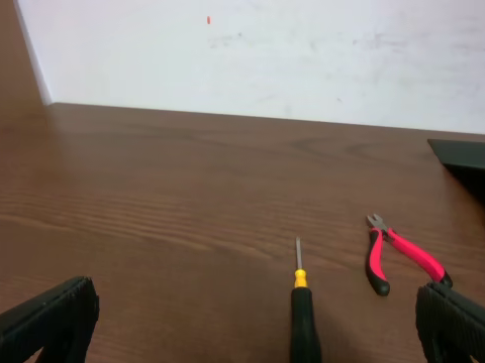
Which way does the screwdriver at (306, 347) slide in the picture if it's pulled away from the pliers at (382, 233), right or left?
Answer: left
If the robot finishes with the pliers at (382, 233) and moves on to the screwdriver at (306, 347), is its sideways motion in the image to the left or right?
Answer: left
